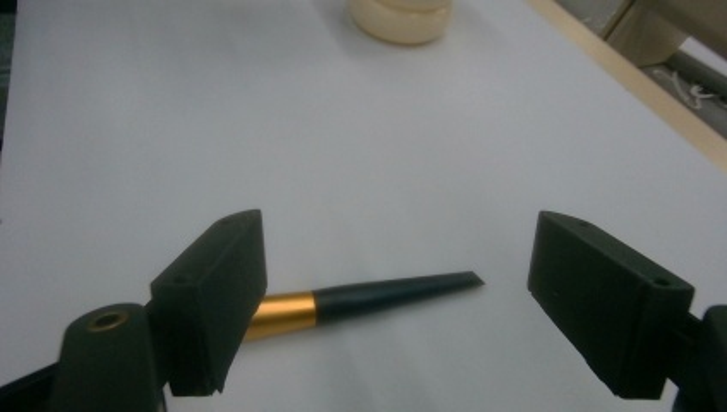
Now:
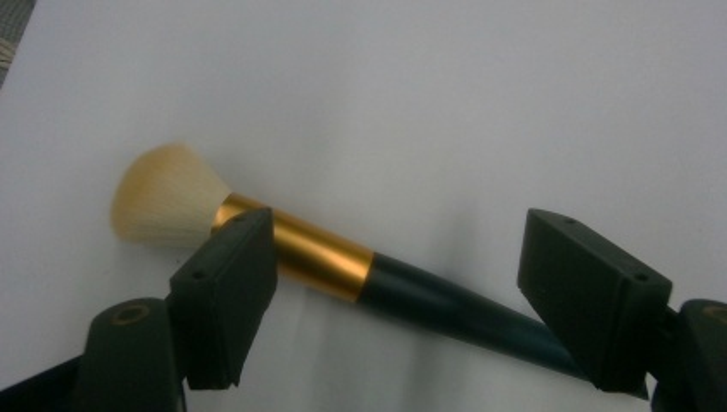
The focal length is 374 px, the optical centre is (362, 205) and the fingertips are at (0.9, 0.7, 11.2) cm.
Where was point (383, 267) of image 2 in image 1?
[333, 293]
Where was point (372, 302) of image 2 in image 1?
[335, 316]
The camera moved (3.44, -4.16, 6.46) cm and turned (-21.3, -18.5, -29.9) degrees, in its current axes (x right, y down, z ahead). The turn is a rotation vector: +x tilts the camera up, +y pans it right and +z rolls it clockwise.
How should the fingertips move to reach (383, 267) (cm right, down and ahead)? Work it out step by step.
In image 1: (333, 293)
Lens distortion: small
Corrected for the turn = (333, 293) rotated by (21.3, 18.5, 29.9) degrees = (447, 163)
Disparity in y = 163 − 267 = -104 px
Pixels from centre = 163 − 205 = -42 px
Depth = (focal length × move down − pixels from centre × move ahead) ÷ disparity = (374 × (-4.16) − (-42) × 6.46) ÷ (-104) = (-1555.84 − (-271.32)) ÷ (-104) = -1284.52 ÷ (-104) = 12.4 cm
Right of the camera = (x − centre x) × depth ÷ focal length = (383 − 362) × 12.4 ÷ 374 = 0.7 cm
Down from the camera = (y − centre y) × depth ÷ focal length = (267 − 205) × 12.4 ÷ 374 = 2.1 cm
Offset = (right, down, depth) − fingertips = (0.7, 2.1, 12.4) − (0.9, 0.7, 11.2) = (-0.2, 1.4, 1.2) cm
Is that point where the fingertips would close? maybe
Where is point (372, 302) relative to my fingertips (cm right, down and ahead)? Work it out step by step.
In image 1: (335, 316)
Lens distortion: small
Corrected for the turn = (335, 316) rotated by (21.3, 18.5, 29.9) degrees = (437, 183)
Disparity in y = 183 − 302 = -119 px
Pixels from centre = 183 − 205 = -22 px
Depth = (focal length × move down − pixels from centre × move ahead) ÷ disparity = (374 × (-4.16) − (-22) × 6.46) ÷ (-119) = (-1555.84 − (-142.12)) ÷ (-119) = -1413.72 ÷ (-119) = 11.9 cm
Right of the camera = (x − centre x) × depth ÷ focal length = (372 − 362) × 11.9 ÷ 374 = 0.3 cm
Down from the camera = (y − centre y) × depth ÷ focal length = (302 − 205) × 11.9 ÷ 374 = 3.1 cm
Offset = (right, down, depth) − fingertips = (0.3, 3.1, 11.9) − (0.9, 0.7, 11.2) = (-0.6, 2.4, 0.7) cm
Is that point where the fingertips would close? no
